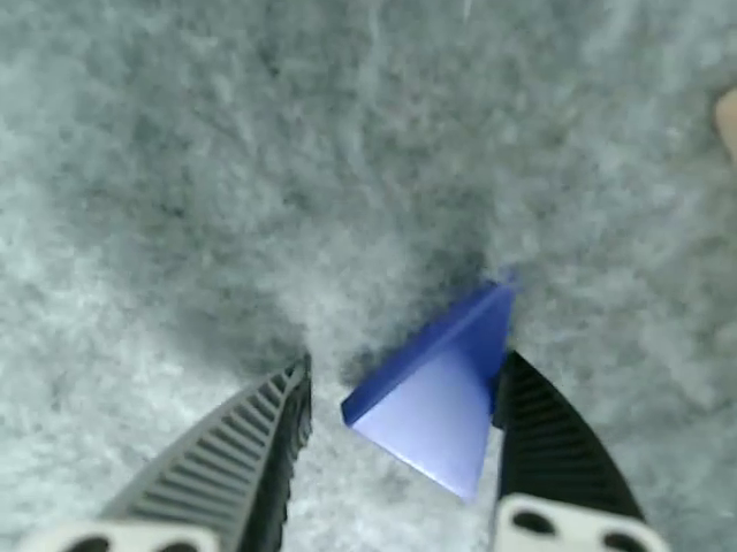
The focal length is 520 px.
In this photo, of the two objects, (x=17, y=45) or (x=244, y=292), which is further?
(x=244, y=292)

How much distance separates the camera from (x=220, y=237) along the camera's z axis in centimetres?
10.0

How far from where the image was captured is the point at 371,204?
0.325 feet

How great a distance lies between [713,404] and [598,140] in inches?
3.84

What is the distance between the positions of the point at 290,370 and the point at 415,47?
0.228 feet

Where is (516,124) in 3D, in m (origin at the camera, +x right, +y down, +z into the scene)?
(0.029, -0.026, 0.094)

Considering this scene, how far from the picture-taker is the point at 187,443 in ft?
0.29

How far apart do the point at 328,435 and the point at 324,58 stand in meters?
0.09

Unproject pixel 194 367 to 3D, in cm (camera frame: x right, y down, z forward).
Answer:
(-3.6, 2.1, 11.5)

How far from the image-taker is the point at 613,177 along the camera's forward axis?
0.10 meters

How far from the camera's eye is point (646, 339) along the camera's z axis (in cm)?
12.9

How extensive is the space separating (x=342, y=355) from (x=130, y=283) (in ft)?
0.15

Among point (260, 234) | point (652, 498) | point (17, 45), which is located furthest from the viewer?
point (652, 498)

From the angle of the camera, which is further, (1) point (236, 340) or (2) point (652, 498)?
(2) point (652, 498)

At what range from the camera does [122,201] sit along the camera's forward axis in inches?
3.71

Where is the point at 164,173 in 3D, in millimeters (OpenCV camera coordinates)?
(-34, -17, 92)

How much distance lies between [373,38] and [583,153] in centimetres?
4.5

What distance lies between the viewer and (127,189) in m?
0.09

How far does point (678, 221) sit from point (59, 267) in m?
0.12

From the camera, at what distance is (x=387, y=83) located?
0.288ft

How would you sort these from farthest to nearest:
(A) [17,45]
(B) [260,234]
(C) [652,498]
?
(C) [652,498]
(B) [260,234]
(A) [17,45]

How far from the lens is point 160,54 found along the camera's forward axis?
0.08m
